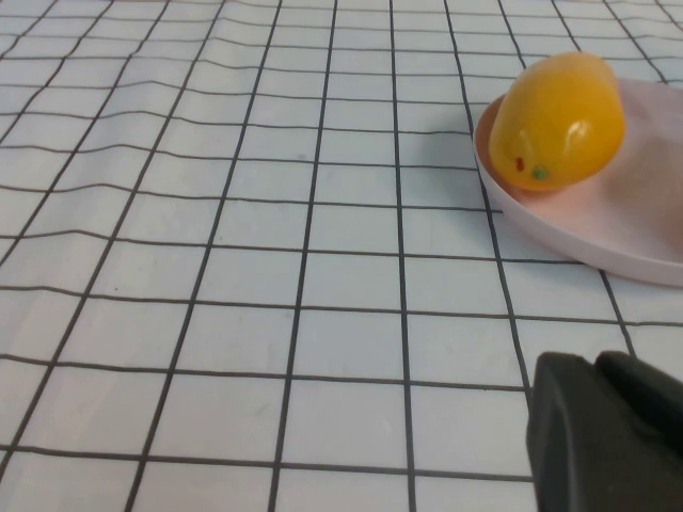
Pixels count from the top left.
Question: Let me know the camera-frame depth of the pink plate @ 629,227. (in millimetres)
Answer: 324 millimetres from the camera.

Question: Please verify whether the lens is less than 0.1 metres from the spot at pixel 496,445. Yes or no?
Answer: no

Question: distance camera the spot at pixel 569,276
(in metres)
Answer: 0.301 metres.

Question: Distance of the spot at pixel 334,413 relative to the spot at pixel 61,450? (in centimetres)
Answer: Approximately 9.9 centimetres.

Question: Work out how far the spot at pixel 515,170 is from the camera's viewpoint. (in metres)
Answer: That's 0.316 metres.

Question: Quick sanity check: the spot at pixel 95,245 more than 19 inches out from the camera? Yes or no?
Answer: no

